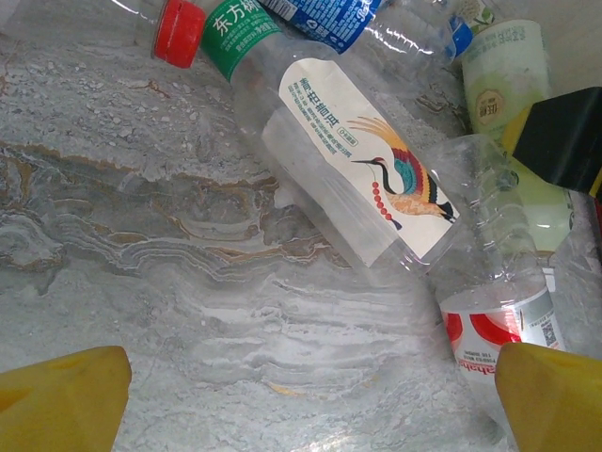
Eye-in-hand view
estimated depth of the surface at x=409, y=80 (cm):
30.3
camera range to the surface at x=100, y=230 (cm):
17.7
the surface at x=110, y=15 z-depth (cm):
19.9
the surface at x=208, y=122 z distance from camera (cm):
21.4
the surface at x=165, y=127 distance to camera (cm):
20.2
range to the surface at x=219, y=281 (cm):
20.0
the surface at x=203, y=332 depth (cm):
19.0
